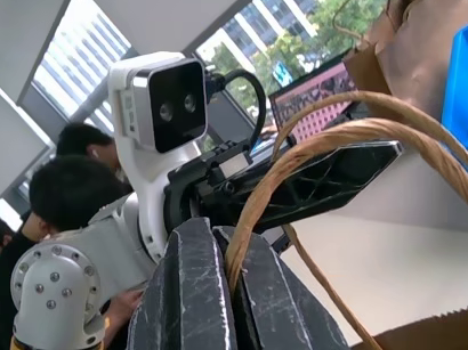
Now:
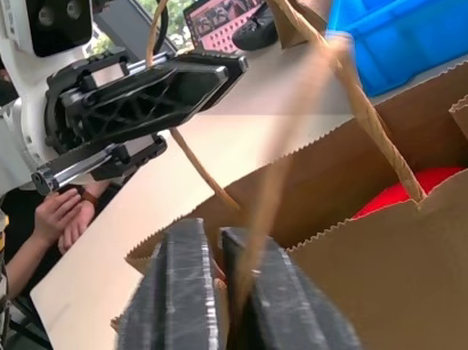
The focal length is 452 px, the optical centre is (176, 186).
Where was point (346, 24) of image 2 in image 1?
[464, 137]
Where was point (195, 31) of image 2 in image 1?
[280, 115]
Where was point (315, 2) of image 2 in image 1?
[419, 104]
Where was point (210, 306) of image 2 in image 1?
on the gripper
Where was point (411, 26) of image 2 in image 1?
out of view
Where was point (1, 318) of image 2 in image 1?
out of view
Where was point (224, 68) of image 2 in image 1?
moved
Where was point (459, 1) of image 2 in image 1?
out of view
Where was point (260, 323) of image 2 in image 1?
on the gripper
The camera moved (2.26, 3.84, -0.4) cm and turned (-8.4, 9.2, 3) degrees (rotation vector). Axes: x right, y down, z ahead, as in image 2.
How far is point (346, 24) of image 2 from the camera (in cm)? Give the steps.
Match in image 1: (464, 137)
Lens distortion: small
Corrected for the turn = (464, 137) rotated by (8.4, -9.2, -3) degrees = (373, 63)
Shift in y = 63 - 24 = 39 px
Pixels from centre = 63 - 186 = -123 px
Depth = (focal length · move down - pixels from centre · move ahead) / shift = (452 · 3.84 - (-123) · (-0.4)) / 39 = (1735.68 - 49.2) / 39 = 1686.48 / 39 = 43.2 cm
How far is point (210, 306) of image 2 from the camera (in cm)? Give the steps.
Match in image 1: it moves with the camera, so can't triangulate
Estimated depth ≈ 6.7 cm
